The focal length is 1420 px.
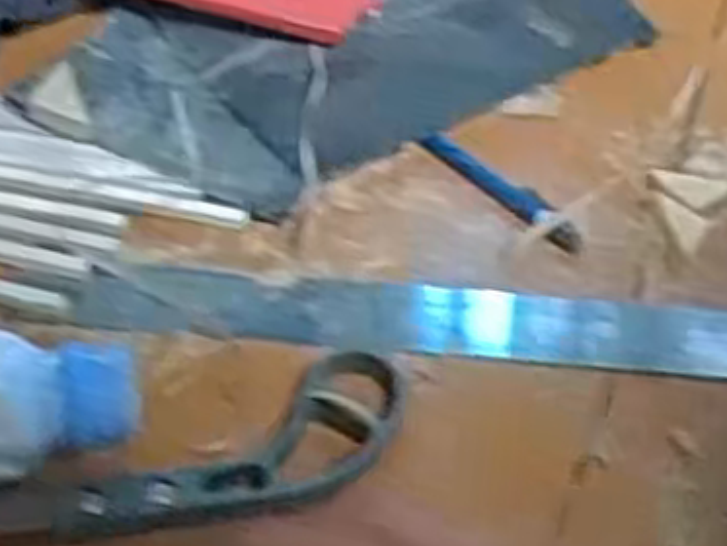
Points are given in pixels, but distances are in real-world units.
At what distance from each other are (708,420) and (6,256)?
239 mm

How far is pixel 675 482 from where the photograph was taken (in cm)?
44.4

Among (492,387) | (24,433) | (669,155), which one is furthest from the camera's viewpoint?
(669,155)

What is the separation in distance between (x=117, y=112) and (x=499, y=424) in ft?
0.604

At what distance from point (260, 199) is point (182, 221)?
2.9 cm

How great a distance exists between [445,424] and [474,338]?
3.6 cm

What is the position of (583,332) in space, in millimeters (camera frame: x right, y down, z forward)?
(75, 20, 481)

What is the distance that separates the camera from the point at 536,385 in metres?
0.468

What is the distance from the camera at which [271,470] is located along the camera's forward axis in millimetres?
426

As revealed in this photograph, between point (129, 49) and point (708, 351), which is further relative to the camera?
point (129, 49)

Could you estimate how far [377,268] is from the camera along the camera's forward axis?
0.493 m

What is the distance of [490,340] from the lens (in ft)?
1.564

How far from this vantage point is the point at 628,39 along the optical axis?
1.883ft

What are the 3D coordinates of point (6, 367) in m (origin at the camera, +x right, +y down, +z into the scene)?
(-0.103, 0.027, 0.409)

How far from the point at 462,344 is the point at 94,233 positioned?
13.1 centimetres

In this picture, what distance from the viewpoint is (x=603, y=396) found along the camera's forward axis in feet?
1.528

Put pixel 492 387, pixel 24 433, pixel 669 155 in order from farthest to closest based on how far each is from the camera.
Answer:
pixel 669 155 > pixel 492 387 > pixel 24 433

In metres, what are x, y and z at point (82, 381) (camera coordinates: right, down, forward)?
(-0.082, 0.032, 0.415)

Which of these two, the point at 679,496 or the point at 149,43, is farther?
the point at 149,43

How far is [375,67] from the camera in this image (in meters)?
0.558

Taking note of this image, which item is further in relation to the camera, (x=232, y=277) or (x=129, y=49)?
(x=129, y=49)

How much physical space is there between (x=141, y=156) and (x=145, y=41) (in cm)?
6.5

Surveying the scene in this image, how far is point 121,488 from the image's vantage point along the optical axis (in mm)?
417
